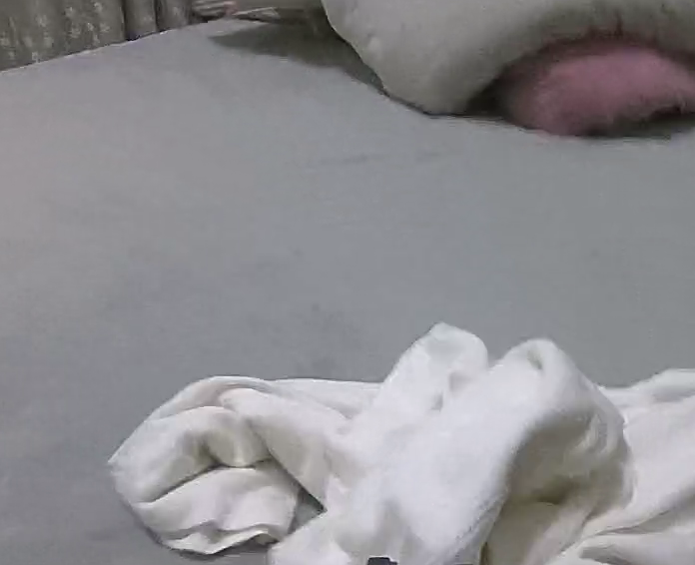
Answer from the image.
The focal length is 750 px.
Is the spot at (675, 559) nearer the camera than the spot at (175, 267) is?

yes

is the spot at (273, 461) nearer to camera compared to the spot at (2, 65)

yes

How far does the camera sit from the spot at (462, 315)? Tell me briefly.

Maybe 36.9 cm.

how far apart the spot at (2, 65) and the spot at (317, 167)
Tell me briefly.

About 196.3 cm.

